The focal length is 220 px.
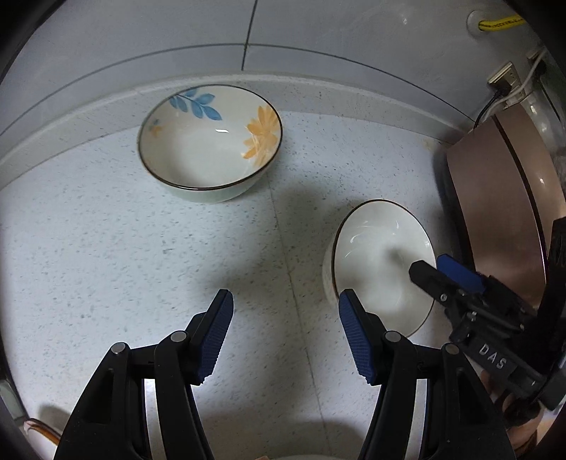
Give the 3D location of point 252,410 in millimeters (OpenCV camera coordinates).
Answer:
(-30, 161, 157)

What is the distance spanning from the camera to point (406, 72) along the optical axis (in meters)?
0.225

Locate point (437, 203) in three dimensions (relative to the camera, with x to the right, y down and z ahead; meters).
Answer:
(0.250, -0.058, 0.289)

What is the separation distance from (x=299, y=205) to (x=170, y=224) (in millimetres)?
129

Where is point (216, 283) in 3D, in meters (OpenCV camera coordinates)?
(-0.059, 0.039, 0.182)

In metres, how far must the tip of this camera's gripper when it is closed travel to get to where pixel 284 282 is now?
0.068

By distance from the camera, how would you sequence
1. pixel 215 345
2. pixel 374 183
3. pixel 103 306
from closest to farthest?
pixel 215 345, pixel 103 306, pixel 374 183

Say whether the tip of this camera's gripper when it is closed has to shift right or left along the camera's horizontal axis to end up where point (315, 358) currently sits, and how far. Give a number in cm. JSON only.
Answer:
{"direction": "right", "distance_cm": 3.1}

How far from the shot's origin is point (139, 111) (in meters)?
0.197

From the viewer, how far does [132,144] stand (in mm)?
192

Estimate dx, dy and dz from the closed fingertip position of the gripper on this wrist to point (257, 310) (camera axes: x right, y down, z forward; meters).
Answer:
(-0.023, 0.028, 0.055)

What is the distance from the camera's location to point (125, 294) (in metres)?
0.157

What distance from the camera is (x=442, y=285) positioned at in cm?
13.1

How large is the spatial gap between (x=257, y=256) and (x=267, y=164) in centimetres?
8.5

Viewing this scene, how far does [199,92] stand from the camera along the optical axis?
166mm

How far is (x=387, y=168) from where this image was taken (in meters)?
0.273

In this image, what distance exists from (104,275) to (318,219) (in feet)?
0.739

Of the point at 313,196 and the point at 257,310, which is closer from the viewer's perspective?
the point at 257,310

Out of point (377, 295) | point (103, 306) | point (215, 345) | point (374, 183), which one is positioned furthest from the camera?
point (374, 183)

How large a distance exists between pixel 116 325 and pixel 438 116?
1.994 feet

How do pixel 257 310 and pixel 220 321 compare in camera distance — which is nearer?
pixel 220 321

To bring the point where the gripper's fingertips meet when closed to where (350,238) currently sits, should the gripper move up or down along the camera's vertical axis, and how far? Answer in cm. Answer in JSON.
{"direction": "up", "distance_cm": 3.5}

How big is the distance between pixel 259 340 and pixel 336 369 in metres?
0.085

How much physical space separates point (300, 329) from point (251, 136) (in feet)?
0.641

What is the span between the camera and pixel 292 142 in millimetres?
242

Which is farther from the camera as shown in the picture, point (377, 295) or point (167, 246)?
point (377, 295)

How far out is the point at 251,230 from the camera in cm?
20.3
